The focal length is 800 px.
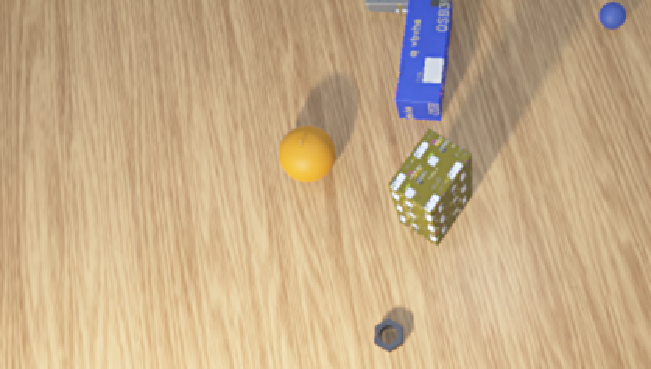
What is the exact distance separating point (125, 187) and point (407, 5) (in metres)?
0.514

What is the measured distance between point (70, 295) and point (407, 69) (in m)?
0.582

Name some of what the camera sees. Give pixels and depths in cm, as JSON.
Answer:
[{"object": "ball", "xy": [612, 16], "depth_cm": 116.9}]

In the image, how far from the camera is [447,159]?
1.004 metres

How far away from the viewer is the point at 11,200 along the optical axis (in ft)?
4.233

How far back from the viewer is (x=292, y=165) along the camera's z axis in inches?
45.49

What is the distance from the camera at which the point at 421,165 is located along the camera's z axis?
1008 mm

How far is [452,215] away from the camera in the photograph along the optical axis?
111.1 centimetres

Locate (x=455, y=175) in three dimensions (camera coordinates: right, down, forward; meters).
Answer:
(0.164, -0.012, 0.996)

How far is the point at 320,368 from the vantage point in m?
1.121

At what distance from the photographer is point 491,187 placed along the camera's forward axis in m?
1.158

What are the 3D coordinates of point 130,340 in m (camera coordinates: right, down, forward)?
(-0.267, 0.216, 1.184)

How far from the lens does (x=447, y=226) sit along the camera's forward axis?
1.125 metres
